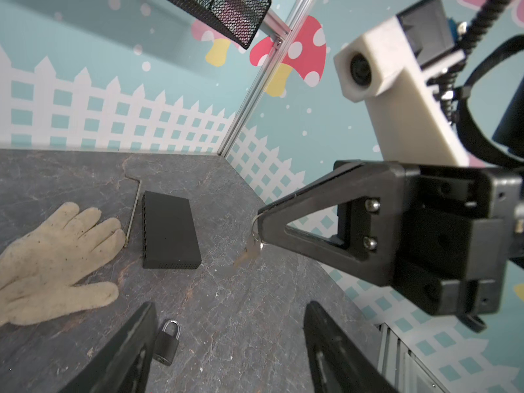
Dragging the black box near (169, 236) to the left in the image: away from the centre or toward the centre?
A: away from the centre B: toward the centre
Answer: A: away from the centre
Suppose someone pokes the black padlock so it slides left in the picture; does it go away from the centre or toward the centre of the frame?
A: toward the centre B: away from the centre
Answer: B: away from the centre
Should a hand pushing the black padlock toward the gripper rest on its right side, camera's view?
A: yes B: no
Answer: B: no
